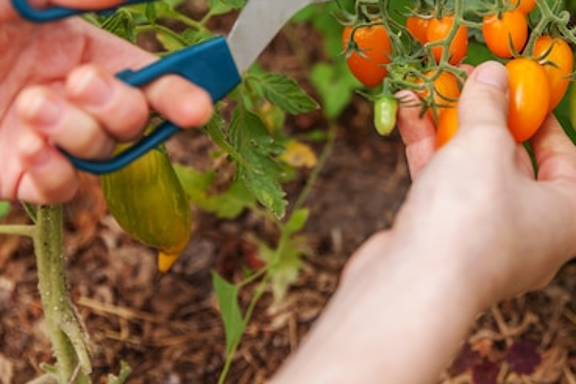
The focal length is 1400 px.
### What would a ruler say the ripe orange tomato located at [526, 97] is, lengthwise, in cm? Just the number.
3.6

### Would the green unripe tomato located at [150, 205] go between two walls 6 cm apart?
yes

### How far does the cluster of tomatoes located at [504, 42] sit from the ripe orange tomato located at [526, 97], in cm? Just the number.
3.4

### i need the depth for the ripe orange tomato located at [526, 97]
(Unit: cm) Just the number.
59.8

